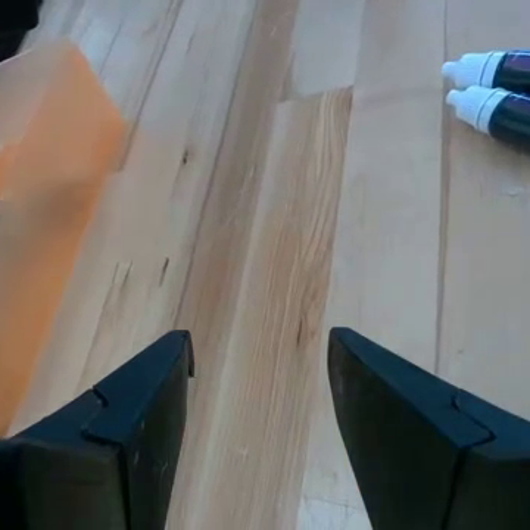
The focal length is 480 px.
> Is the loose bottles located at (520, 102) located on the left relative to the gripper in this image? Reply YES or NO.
NO.
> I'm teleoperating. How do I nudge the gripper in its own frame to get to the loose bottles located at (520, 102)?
Right 10.4 centimetres, up 5.4 centimetres, forward 9.4 centimetres.
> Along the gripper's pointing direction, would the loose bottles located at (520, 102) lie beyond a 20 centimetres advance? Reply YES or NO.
NO.
